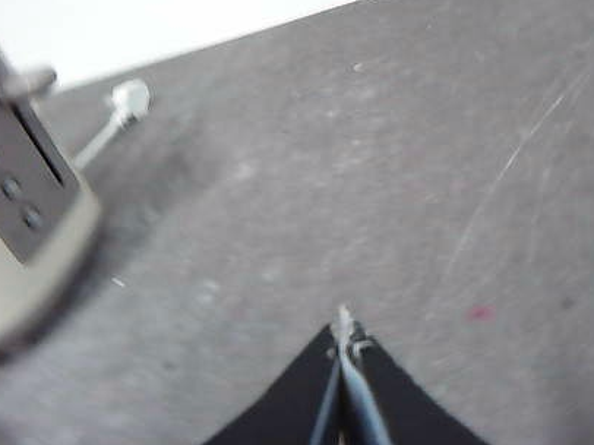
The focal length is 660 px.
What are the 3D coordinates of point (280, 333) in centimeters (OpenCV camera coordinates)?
(-0.8, 5.6, 33.5)

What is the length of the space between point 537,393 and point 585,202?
0.394ft

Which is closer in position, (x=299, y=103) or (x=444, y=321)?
(x=444, y=321)

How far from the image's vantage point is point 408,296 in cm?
32.0

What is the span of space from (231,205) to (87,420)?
6.95 inches

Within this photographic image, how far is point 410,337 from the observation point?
298mm

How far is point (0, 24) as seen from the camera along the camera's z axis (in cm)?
83.2

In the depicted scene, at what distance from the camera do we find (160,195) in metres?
0.51

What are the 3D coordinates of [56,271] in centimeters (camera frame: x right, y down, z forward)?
(-14.4, 2.9, 40.9)

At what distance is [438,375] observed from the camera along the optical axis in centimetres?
27.6

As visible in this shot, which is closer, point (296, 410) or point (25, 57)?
point (296, 410)

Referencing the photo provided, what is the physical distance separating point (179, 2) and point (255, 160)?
1.203 feet

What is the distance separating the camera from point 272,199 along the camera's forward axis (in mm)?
446

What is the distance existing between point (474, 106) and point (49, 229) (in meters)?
0.29

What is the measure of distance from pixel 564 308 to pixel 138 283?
25.7cm

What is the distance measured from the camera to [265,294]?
0.36 m

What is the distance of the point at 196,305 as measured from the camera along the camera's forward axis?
37.9 cm

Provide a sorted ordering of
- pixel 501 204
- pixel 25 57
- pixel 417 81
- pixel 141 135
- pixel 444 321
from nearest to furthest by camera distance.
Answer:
pixel 444 321, pixel 501 204, pixel 417 81, pixel 141 135, pixel 25 57

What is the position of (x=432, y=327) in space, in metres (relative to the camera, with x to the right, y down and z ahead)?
(0.062, 0.048, 0.298)

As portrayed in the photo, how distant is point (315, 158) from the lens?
47.1 centimetres

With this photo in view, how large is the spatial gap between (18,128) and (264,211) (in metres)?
0.15

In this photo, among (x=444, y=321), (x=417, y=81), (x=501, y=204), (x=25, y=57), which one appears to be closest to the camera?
(x=444, y=321)

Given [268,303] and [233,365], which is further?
[268,303]
